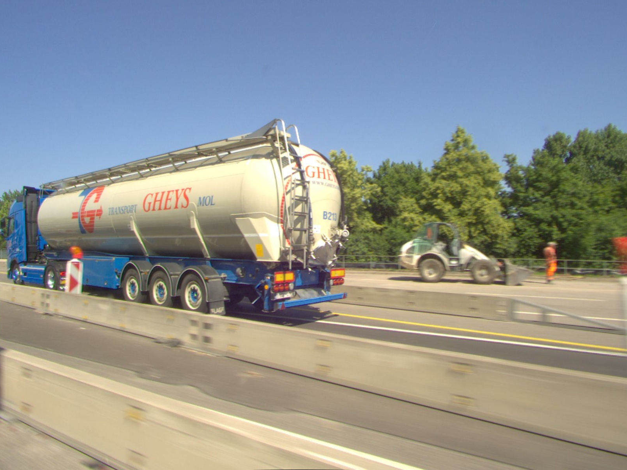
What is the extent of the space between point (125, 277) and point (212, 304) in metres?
3.55

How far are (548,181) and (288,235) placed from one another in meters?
29.8

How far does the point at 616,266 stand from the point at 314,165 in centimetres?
2574

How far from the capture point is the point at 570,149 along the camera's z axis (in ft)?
175

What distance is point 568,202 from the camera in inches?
1071

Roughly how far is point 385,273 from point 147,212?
15522 millimetres

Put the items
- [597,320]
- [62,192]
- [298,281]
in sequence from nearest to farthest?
[298,281]
[597,320]
[62,192]

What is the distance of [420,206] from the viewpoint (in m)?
30.3

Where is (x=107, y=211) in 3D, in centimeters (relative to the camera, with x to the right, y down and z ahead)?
(-588, -64, 1076)

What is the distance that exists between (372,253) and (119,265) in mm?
20793

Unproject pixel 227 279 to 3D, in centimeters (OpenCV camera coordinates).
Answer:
(-177, 88, 782)

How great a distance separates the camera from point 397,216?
33.7 metres

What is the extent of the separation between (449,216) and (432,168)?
4.37m

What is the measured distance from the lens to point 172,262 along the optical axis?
9.78 meters

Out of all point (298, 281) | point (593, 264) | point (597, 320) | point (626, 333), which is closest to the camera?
point (298, 281)

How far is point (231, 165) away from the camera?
8003 millimetres

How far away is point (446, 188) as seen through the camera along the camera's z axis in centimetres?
2840

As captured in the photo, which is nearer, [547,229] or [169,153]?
[169,153]

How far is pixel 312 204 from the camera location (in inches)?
259

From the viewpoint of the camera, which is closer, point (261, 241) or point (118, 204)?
point (261, 241)

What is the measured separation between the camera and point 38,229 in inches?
582

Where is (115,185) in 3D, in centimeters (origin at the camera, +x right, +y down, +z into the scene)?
(-572, -138, 1093)

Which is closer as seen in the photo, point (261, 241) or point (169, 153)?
point (261, 241)
